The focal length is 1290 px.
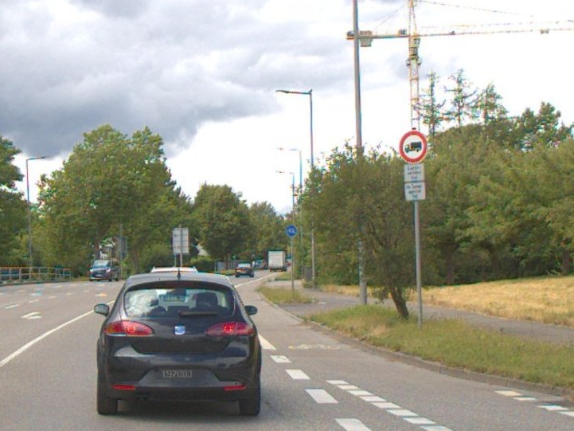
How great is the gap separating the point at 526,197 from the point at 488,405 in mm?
32648

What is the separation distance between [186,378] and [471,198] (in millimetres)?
42531

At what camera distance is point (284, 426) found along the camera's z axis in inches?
495

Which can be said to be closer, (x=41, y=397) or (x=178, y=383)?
(x=178, y=383)

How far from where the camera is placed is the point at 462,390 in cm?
1633

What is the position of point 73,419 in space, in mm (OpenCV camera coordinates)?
(-2169, 1973, 12882)

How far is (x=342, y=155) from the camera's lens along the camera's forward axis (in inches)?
1036

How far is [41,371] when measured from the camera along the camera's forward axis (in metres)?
18.4

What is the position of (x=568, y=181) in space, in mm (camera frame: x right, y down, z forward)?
(8339, -953, 39335)

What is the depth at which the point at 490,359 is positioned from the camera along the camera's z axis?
1819cm

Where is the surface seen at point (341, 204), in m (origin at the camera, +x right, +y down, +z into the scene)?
(1.10, -0.22, 26.22)

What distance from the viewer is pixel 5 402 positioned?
14.3 metres

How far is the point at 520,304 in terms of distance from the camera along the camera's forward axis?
34.1 meters

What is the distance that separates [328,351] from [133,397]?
445 inches

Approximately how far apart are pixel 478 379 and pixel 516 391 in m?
1.57

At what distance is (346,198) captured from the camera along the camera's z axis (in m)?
25.8

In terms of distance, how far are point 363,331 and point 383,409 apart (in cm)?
1149

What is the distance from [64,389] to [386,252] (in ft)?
35.2

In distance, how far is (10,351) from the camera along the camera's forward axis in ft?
74.5
